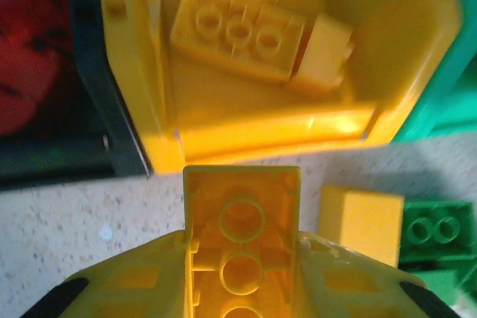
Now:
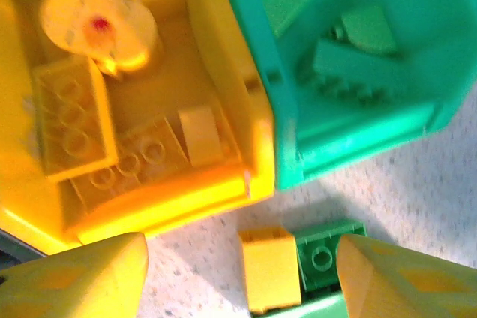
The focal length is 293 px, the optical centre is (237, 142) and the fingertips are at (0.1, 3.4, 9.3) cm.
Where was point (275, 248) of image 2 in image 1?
[380, 204]
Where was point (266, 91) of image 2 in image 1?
out of view
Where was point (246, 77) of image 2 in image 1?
out of view
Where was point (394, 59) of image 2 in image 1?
out of view
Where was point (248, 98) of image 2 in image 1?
[434, 3]
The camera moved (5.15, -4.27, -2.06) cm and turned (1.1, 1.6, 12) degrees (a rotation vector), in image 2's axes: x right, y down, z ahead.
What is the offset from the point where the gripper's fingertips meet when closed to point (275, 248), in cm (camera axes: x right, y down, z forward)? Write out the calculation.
In image 1: (380, 204)
Lens distortion: small
Corrected for the turn = (380, 204) rotated by (-1.1, -1.6, -12) degrees = (381, 179)
Parallax in x = 381 − 275 = 106 px
Pixels from centre = 381 − 237 = 144 px
Depth = (focal length × move right − pixels from centre × move ahead) ÷ parallax = (293 × 5.15 − 144 × (-2.06)) ÷ 106 = (1508.95 − (-296.64)) ÷ 106 = 1805.59 ÷ 106 = 17.0 cm
Right of the camera = (x − centre x) × depth ÷ focal length = (275 − 237) × 17.0 ÷ 293 = 2.2 cm
Down from the camera = (y − centre y) × depth ÷ focal length = (248 − 142) × 17.0 ÷ 293 = 6.2 cm
From the fingertips = (right, down, depth) − fingertips = (2.2, 6.2, 17.0) − (0.1, 3.4, 9.3) = (2.1, 2.8, 7.7) cm
Between the fingers? no
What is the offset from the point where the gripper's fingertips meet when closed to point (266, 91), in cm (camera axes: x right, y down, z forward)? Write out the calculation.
In image 1: out of view, so can't triangulate
Depth by eye ≈ 12.6 cm
Right of the camera = (x − centre x) × depth ÷ focal length = (266 − 237) × 12.6 ÷ 293 = 1.2 cm
Down from the camera = (y − centre y) × depth ÷ focal length = (91 − 142) × 12.6 ÷ 293 = -2.2 cm
From the fingertips = (right, down, depth) − fingertips = (1.2, -2.2, 12.6) − (0.1, 3.4, 9.3) = (1.1, -5.6, 3.3) cm
Between the fingers? no
